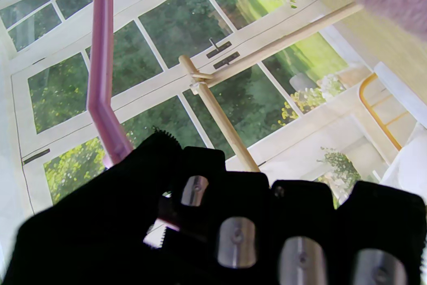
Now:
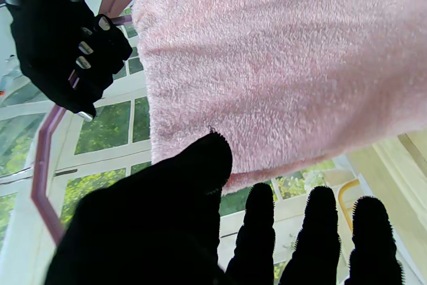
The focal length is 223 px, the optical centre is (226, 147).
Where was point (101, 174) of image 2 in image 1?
[82, 146]
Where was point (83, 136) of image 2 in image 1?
[38, 110]
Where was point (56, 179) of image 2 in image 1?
[28, 167]
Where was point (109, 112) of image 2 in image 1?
[58, 73]
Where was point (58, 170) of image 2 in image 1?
[25, 157]
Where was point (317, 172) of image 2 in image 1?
[331, 76]
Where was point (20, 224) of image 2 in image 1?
[7, 229]
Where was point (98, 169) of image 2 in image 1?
[75, 142]
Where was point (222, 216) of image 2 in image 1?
[240, 151]
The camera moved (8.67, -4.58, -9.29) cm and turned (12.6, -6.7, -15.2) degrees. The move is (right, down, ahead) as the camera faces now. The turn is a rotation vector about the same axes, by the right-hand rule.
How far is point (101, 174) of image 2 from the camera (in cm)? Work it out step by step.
In image 1: (82, 146)
Lens distortion: small
With the camera's turn undone = (82, 146) rotated by (-12.6, 6.7, 15.2) degrees = (114, 161)
Shift in x = 114 - 101 = 13 px
Pixels from centre = 114 - 226 = -112 px
Depth = (focal length × move right - pixels from centre × move ahead) / shift = (223 × 8.67 - (-112) × (-9.29)) / 13 = (1933.41 - 1040.48) / 13 = 892.93 / 13 = 68.7 cm
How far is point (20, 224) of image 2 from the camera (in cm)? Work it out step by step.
In image 1: (7, 229)
Lens distortion: too large to triangulate
Depth by eye ≈ 58.2 cm
